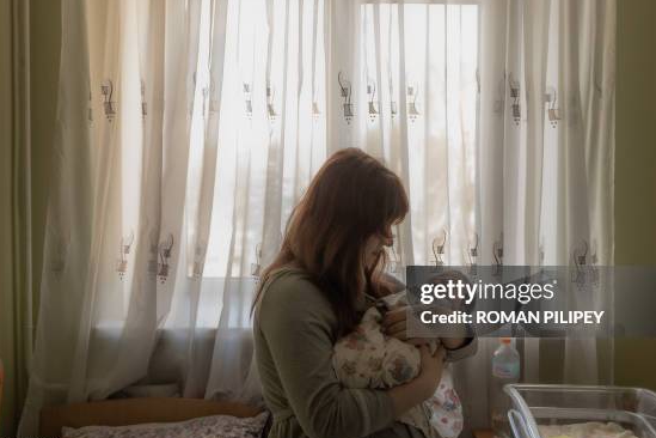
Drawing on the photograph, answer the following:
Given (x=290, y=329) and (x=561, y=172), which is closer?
(x=290, y=329)

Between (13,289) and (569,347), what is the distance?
1.99 meters

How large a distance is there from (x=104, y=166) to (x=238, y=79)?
0.57m

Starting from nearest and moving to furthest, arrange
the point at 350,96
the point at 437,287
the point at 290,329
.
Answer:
1. the point at 290,329
2. the point at 437,287
3. the point at 350,96

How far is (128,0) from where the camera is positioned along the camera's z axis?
223cm

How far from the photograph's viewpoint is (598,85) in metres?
2.17

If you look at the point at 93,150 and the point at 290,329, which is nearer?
the point at 290,329

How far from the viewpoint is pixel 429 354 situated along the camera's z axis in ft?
3.90

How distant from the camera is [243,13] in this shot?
2225 millimetres

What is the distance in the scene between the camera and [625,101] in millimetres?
2275

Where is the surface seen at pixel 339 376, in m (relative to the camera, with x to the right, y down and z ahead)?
(0.02, 0.29, 1.13)

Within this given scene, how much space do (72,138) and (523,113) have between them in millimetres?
1618

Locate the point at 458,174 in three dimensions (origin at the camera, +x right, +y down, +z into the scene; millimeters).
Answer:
(471, -162, 2212)

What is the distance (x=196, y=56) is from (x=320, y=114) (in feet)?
1.60

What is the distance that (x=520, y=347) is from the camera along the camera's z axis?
2212 mm

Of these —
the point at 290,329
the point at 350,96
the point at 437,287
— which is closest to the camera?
the point at 290,329

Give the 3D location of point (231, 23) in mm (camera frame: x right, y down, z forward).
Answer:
(-348, -704, 2220)

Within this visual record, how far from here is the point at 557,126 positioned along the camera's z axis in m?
2.19

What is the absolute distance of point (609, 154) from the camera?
2.17 metres

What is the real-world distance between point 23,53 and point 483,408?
81.7 inches

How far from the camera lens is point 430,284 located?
134 cm

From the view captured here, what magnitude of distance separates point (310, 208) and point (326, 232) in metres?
0.06

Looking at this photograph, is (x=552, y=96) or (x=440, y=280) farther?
(x=552, y=96)
